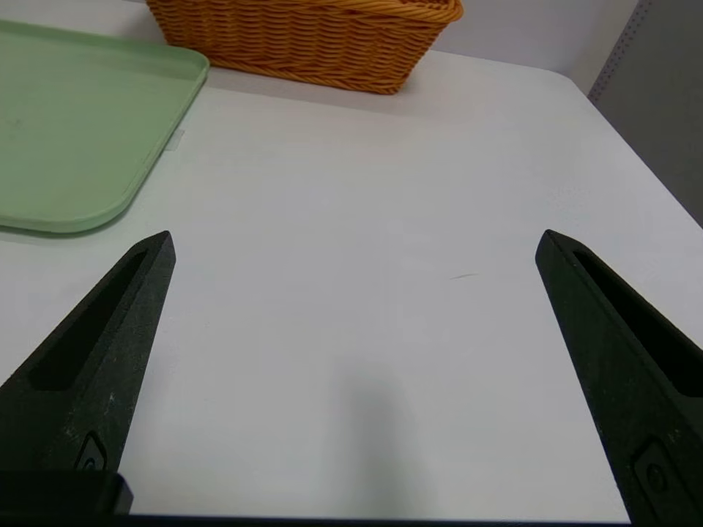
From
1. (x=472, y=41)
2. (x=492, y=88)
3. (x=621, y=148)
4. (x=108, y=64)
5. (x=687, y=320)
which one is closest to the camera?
(x=687, y=320)

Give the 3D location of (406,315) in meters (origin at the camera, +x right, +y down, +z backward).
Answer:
(0.028, 0.027, -0.248)

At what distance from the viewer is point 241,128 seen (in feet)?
1.186

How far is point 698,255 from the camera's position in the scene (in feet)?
1.121

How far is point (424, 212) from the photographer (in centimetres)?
32.0

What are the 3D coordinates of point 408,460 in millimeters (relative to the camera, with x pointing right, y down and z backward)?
(22, 78, -189)

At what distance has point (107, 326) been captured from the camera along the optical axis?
0.081 metres

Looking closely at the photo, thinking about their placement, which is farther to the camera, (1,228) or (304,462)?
(1,228)

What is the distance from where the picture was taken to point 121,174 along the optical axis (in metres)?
0.288

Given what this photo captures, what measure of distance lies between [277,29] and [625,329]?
399 mm

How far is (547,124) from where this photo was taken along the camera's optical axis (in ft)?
1.554

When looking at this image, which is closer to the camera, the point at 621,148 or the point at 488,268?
the point at 488,268

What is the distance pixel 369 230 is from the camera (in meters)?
0.294

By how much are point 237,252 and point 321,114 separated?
19.2cm

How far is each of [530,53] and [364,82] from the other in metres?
0.276

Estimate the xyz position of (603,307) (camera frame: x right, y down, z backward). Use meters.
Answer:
(0.047, 0.008, -0.093)

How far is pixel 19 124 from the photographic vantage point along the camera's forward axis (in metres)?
0.308

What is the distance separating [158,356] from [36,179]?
15.4cm

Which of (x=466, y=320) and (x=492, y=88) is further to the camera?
(x=492, y=88)

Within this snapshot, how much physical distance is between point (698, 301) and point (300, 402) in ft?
0.837

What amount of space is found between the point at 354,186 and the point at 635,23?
47.4cm

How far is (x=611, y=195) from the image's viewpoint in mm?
387

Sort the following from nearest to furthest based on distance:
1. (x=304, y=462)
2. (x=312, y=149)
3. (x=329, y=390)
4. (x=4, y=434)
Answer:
1. (x=4, y=434)
2. (x=304, y=462)
3. (x=329, y=390)
4. (x=312, y=149)
